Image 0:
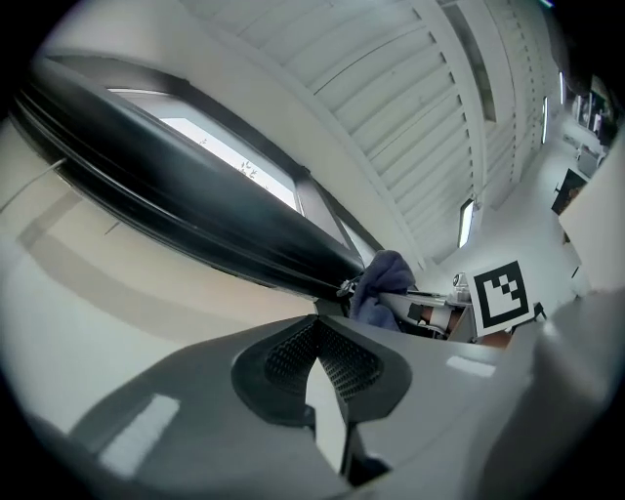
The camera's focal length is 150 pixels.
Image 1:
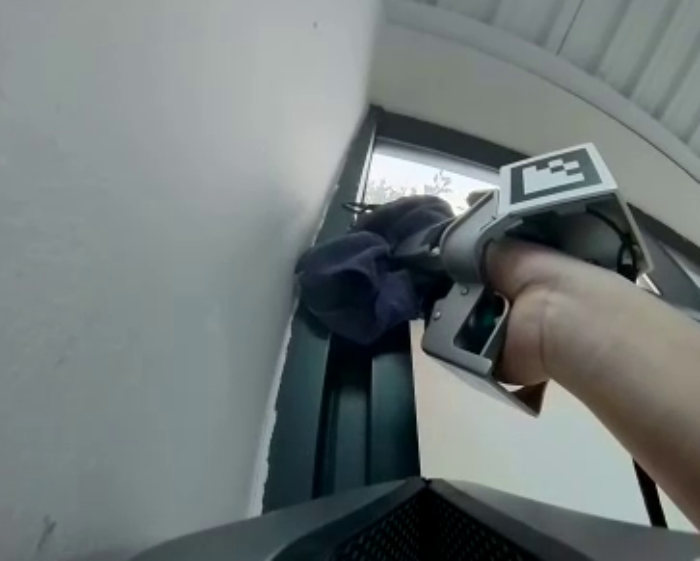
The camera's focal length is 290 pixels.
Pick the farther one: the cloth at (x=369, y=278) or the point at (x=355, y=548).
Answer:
That would be the cloth at (x=369, y=278).
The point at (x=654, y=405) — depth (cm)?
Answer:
Close to 6.4 cm.
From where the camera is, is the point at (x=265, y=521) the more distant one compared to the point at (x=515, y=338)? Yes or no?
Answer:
no
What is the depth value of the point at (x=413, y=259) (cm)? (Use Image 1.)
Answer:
Maybe 22.4 cm.
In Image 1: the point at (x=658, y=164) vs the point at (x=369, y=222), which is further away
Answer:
It's the point at (x=658, y=164).
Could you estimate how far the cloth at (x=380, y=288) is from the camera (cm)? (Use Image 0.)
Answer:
The cloth at (x=380, y=288) sits about 17.7 cm away.
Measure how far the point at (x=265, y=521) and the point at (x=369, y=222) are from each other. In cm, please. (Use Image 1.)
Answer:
Somewhere around 24.2 cm.
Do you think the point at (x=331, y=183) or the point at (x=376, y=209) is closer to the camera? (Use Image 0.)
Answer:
The point at (x=331, y=183), it seems.
